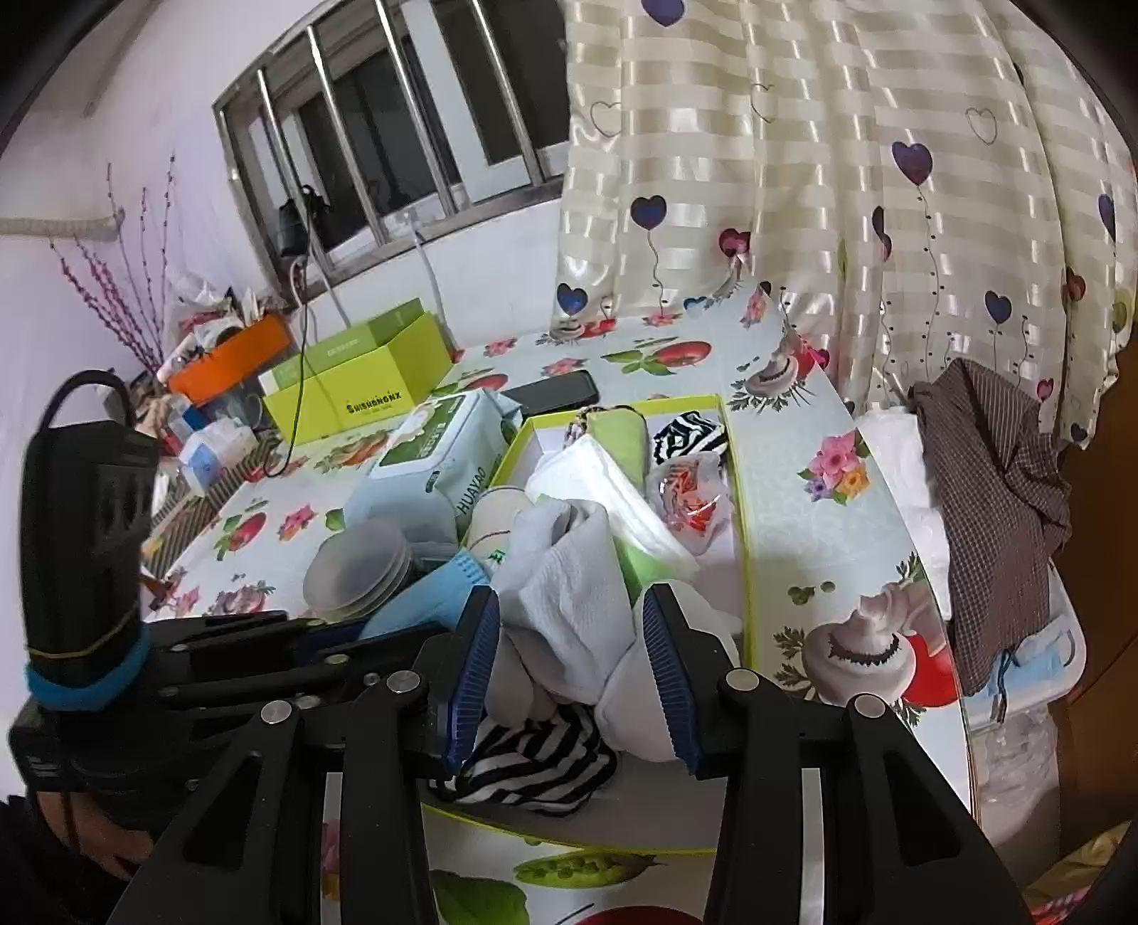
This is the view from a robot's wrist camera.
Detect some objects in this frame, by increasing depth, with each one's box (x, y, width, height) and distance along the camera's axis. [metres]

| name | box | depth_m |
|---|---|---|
| white folded cloth | [595, 581, 147, 181] | 0.130 |
| yellow green box | [423, 395, 336, 461] | 0.135 |
| white folded cloth | [486, 498, 148, 229] | 0.142 |
| small clear plastic bag | [646, 452, 87, 104] | 0.223 |
| white folded cloth | [526, 434, 172, 146] | 0.225 |
| wet wipes package | [344, 390, 176, 154] | 0.268 |
| white folded cloth | [854, 406, 98, 214] | 0.426 |
| black smartphone | [502, 370, 98, 48] | 0.429 |
| yellow green box | [265, 312, 187, 133] | 0.515 |
| orange plastic basket | [169, 314, 122, 91] | 0.593 |

